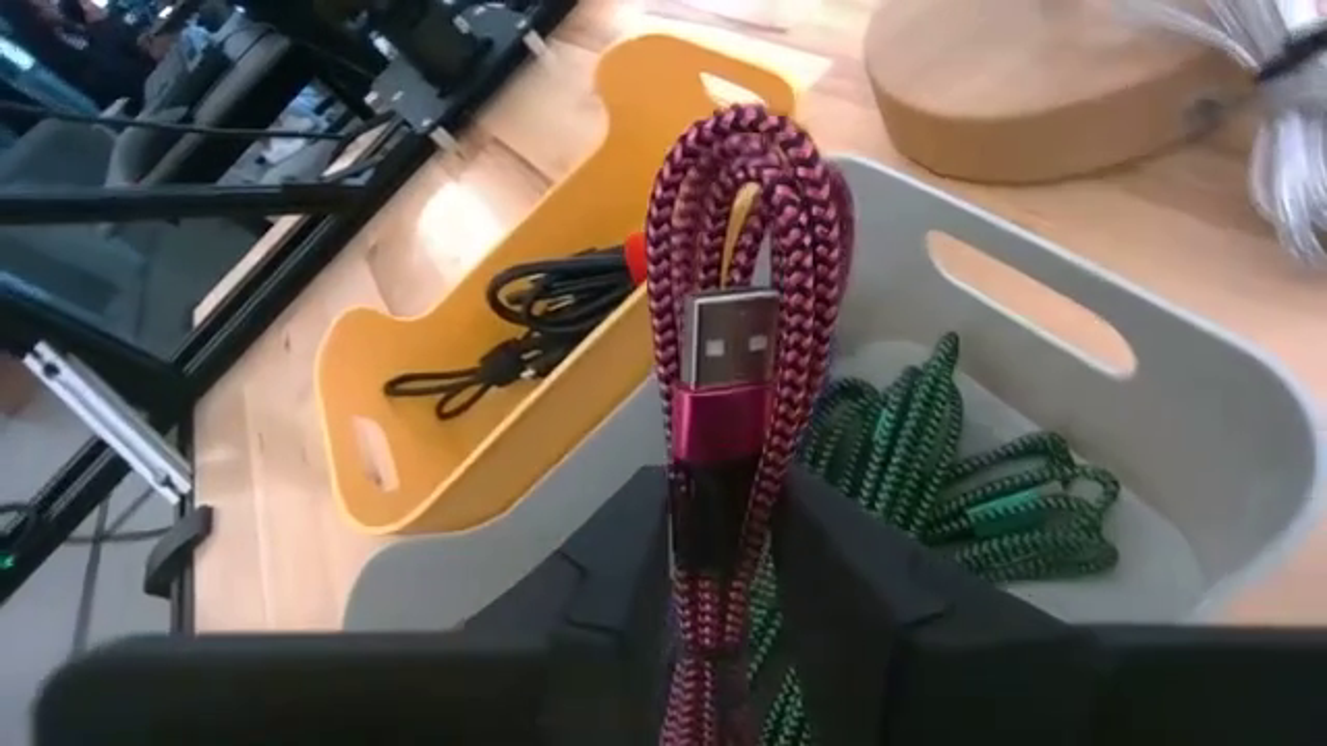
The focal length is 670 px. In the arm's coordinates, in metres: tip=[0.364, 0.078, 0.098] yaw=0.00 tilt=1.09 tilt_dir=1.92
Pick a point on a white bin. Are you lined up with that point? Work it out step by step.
White bin: at (1195, 425)
Going straight down, the gripper lands at: (915, 643)
Error right in the picture ≈ 0.071 m
Error up in the picture ≈ 0.015 m
Picture right, in the arm's axes = (cos(yaw), sin(yaw)) = (cos(0.00), sin(0.00)) = (1.000, 0.000)
Picture up, in the arm's axes = (-sin(yaw), cos(yaw)) = (0.000, 1.000)
Move = error right × picture right + error up × picture up = 0.071 × (1.000, 0.000) + 0.015 × (0.000, 1.000) = (0.071, 0.015) m
Goal = tip + move = (0.364, 0.078) + (0.071, 0.015) = (0.435, 0.093) m
Length of the move = √(0.071² + 0.015²) = 0.073 m
Lined up (within 0.02 m)? 0.073 ≥ 0.02, so no
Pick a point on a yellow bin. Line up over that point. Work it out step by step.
Yellow bin: at (504, 448)
Going straight down, the gripper lands at: (915, 643)
Error right in the picture ≈ -0.087 m
Error up in the picture ≈ 0.049 m
Picture right, in the arm's axes = (cos(yaw), sin(yaw)) = (cos(0.00), sin(0.00)) = (1.000, 0.000)
Picture up, in the arm's axes = (-sin(yaw), cos(yaw)) = (0.000, 1.000)
Move = error right × picture right + error up × picture up = -0.087 × (1.000, 0.000) + 0.049 × (0.000, 1.000) = (-0.087, 0.049) m
Goal = tip + move = (0.364, 0.078) + (-0.087, 0.049) = (0.277, 0.127) m
Length of the move = √((-0.087)² + 0.049²) = 0.100 m
Lined up before the move (within 0.02 m)? 0.100 ≥ 0.02, so no
